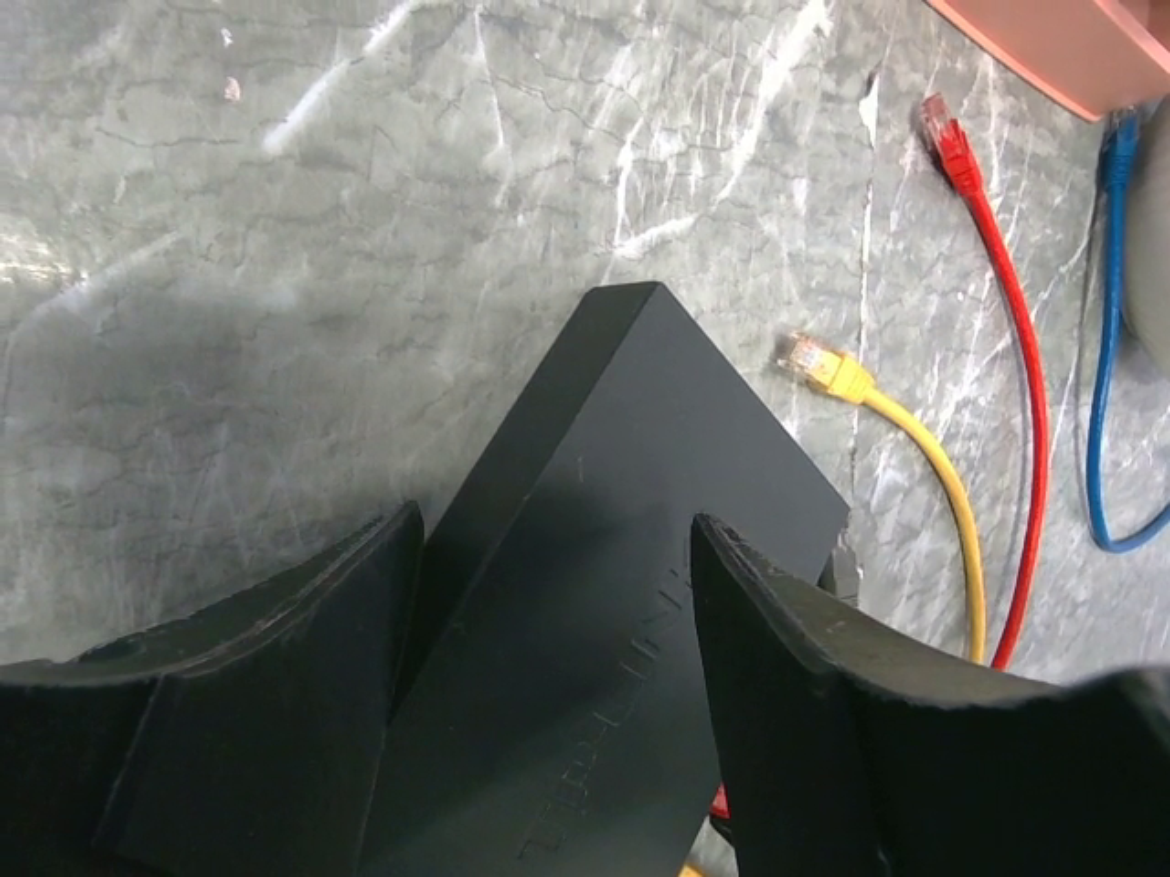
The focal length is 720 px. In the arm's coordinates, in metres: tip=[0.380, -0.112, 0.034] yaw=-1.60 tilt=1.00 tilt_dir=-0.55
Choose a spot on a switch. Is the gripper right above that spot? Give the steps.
Switch: pixel (622, 549)
Spot straight below the gripper: (554, 528)
Gap right in the picture ≈ 0.015 m
Gap up in the picture ≈ -0.006 m
Picture right, in the arm's axes = (cos(yaw), sin(yaw)) = (cos(-1.60), sin(-1.60)) = (-0.029, -1.000)
Picture up, in the arm's axes = (-sin(yaw), cos(yaw)) = (1.000, -0.029)
Move = gap right × picture right + gap up × picture up = 0.015 × (-0.029, -1.000) + (-0.006) × (1.000, -0.029) = (-0.006, -0.015) m
Target = tip + move = (0.380, -0.112) + (-0.006, -0.015) = (0.374, -0.127) m
Distance to move = √((-0.006)² + (-0.015)²) = 0.016 m
Lined up (within 0.02 m)? 0.016 < 0.02, so yes
